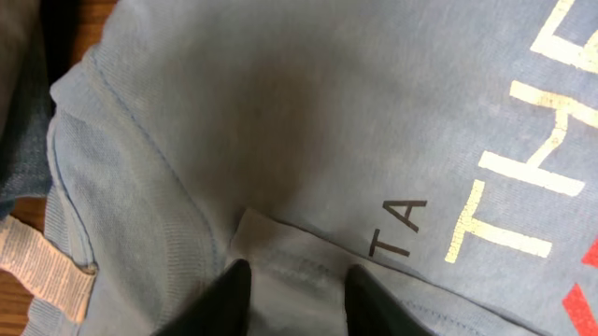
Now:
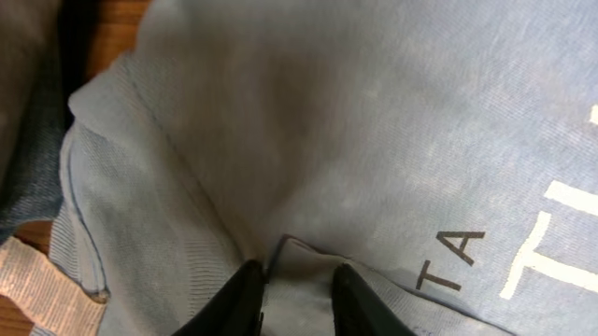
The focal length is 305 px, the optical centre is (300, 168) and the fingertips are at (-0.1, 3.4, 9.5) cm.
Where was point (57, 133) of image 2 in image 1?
[43, 119]
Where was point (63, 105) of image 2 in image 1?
[47, 94]
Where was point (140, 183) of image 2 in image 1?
[118, 163]
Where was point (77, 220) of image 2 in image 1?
[63, 196]
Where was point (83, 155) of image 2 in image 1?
[65, 137]
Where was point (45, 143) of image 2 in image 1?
[33, 128]
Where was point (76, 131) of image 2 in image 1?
[58, 115]
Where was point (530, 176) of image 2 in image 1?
[463, 148]
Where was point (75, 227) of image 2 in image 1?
[63, 203]
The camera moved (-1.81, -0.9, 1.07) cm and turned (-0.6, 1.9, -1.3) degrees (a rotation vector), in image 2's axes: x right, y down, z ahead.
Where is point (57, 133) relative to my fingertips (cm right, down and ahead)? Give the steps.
In image 1: (43, 119)
Lens distortion: small
With the camera's turn undone = (43, 119) rotated by (0.6, -1.9, 1.3) degrees = (26, 108)
Shift in x = 26 - 57 = -31 px
Pixels from centre = 26 - 300 = -274 px
Depth = (focal length · move right - pixels from centre · move ahead) / shift = (305 · (-1.81) - (-274) · 1.07) / (-31) = (-552.05 - (-293.18)) / (-31) = -258.87 / (-31) = 8.4 cm
Right of the camera ≈ -6.8 cm
Down from the camera ≈ -1.0 cm
Offset = (right, down, depth) - fingertips = (-6.8, -1.0, 8.4) - (-0.1, 3.4, 9.5) = (-6.7, -4.4, -1.1) cm
Between the fingers? no
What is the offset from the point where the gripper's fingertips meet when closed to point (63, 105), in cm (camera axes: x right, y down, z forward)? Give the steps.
In image 1: (47, 94)
Lens distortion: small
With the camera's turn undone = (47, 94) rotated by (0.6, -1.9, 1.3) degrees = (31, 82)
Shift in x = 31 - 63 = -32 px
Pixels from centre = 31 - 300 = -269 px
Depth = (focal length · move right - pixels from centre · move ahead) / shift = (305 · (-1.81) - (-269) · 1.07) / (-32) = (-552.05 - (-287.83)) / (-32) = -264.22 / (-32) = 8.3 cm
Right of the camera = (x - centre x) · depth / focal length = (63 - 300) · 8.3 / 305 = -6.4 cm
Down from the camera = (y - centre y) · depth / focal length = (105 - 168) · 8.3 / 305 = -1.7 cm
Offset = (right, down, depth) - fingertips = (-6.4, -1.7, 8.3) - (-0.1, 3.4, 9.5) = (-6.3, -5.1, -1.2) cm
Between the fingers? no
